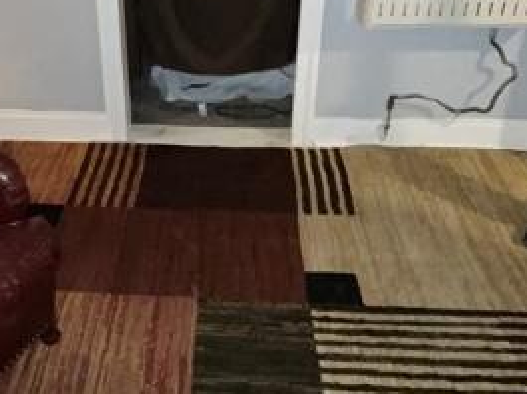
The scene depth at the electrical cord on floor seen at column 458, row 108 is 2.46 m.
